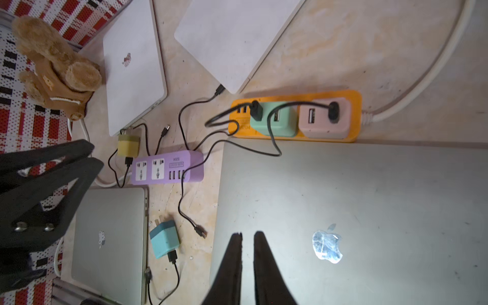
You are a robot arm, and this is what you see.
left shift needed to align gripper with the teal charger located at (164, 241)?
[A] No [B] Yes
B

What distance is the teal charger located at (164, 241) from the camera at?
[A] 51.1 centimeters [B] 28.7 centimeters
B

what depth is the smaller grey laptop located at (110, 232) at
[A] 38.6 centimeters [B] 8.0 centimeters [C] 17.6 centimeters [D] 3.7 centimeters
A

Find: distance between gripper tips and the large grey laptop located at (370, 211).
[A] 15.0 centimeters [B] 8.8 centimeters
A

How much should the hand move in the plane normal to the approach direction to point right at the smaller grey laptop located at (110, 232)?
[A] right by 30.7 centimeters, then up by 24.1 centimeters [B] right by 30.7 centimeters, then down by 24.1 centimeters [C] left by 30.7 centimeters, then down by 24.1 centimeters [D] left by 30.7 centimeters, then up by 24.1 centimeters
C

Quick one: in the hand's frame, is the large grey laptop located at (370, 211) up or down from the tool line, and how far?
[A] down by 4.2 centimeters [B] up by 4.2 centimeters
A

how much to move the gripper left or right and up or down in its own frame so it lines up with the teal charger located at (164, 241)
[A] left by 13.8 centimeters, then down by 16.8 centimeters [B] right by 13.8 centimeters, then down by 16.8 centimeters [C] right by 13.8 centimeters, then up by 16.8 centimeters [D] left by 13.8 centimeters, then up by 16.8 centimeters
A

